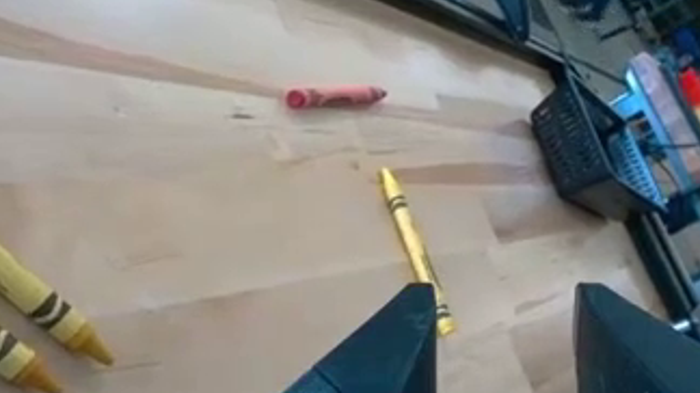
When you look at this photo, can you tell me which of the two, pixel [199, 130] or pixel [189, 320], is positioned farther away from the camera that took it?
pixel [199, 130]
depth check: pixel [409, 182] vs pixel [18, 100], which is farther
pixel [409, 182]
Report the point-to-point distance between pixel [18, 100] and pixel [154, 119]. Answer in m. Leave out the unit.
0.051
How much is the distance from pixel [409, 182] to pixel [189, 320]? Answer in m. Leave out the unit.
0.190
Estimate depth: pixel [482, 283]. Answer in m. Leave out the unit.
0.413
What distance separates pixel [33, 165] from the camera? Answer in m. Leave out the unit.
0.226
